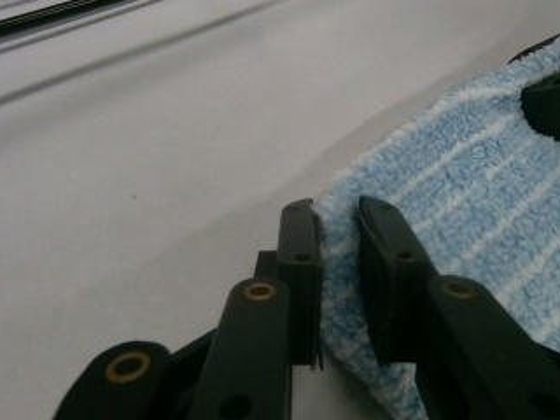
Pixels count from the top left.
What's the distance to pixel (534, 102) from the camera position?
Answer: Somewhere near 0.114 meters.
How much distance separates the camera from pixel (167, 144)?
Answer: About 0.124 meters from the camera.
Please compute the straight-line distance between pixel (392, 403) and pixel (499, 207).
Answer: About 0.058 meters, straight-line.
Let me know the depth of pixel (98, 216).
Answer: That's 0.110 meters.
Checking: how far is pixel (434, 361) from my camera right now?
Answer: I'd say 0.064 meters.
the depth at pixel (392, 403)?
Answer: Roughly 0.081 meters from the viewpoint.
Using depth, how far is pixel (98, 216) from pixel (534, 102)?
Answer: It's about 0.136 meters.
